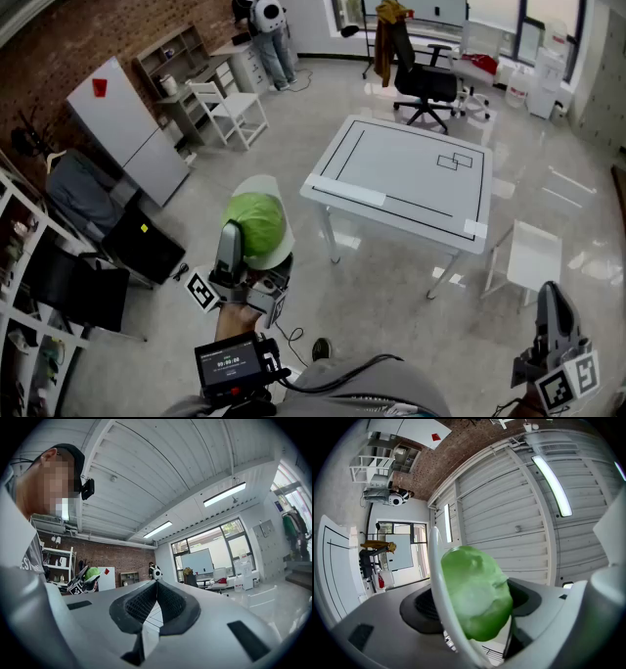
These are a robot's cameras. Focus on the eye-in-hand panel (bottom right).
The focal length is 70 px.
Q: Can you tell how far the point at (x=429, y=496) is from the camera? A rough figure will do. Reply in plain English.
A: 2.6 m, roughly.
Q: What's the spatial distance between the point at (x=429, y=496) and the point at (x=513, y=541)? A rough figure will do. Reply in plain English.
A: Around 3.6 m, point to point.
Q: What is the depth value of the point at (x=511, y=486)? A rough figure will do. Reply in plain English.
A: 1.3 m or so.
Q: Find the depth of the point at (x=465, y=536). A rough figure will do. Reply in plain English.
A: Its depth is about 2.1 m.
